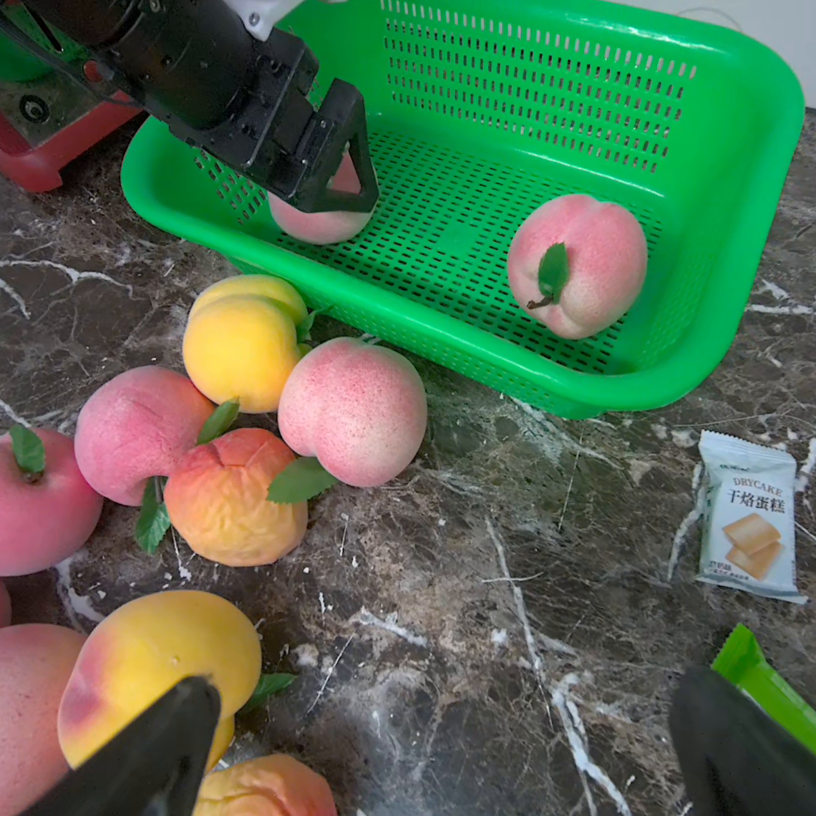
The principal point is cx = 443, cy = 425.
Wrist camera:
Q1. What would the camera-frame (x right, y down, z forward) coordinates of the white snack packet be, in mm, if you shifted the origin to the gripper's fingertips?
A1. (173, -23, 182)

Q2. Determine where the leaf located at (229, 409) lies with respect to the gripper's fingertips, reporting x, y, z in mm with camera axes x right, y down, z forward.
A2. (-122, -57, 172)

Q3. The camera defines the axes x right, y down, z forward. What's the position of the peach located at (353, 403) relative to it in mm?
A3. (-48, -9, 245)

